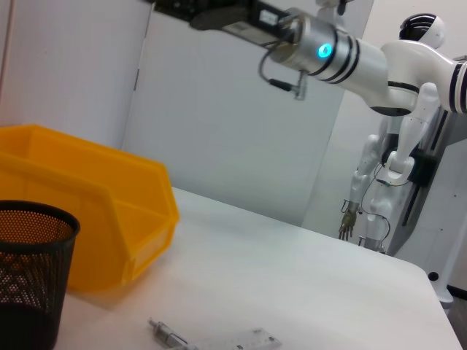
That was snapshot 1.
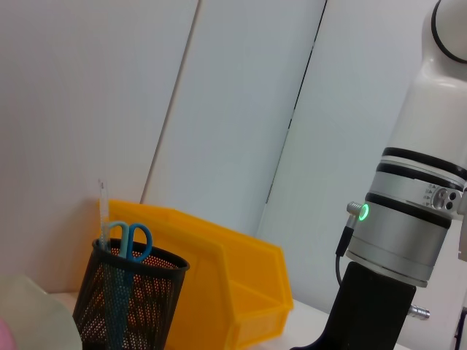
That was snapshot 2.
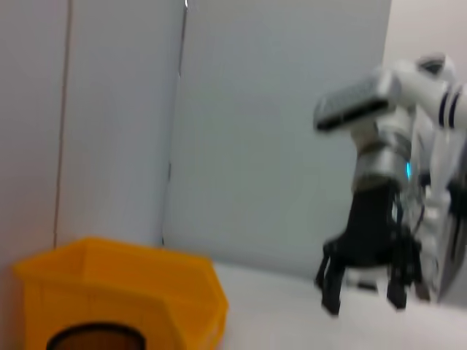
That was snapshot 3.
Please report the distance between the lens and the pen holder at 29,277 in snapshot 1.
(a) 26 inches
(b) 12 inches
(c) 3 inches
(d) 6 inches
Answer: b
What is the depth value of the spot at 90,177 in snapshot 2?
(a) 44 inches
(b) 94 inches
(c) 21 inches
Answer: c
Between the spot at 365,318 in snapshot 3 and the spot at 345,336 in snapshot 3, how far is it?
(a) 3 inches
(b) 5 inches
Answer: a
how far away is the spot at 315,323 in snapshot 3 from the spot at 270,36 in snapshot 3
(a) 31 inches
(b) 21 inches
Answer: b
